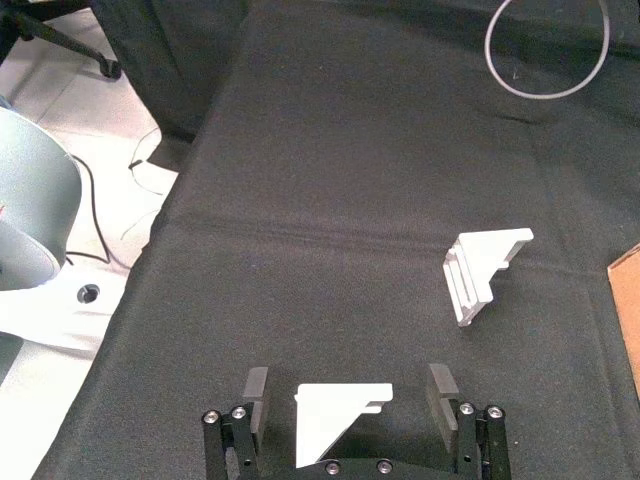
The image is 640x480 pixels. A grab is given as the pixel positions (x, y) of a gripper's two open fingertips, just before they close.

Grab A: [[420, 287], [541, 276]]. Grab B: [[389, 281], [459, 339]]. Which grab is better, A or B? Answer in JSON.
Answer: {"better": "A", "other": "slips"}

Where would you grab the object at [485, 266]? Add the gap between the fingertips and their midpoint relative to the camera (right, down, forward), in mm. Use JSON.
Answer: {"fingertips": [[434, 242], [499, 298]], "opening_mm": 47, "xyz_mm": [84, 16, 224]}

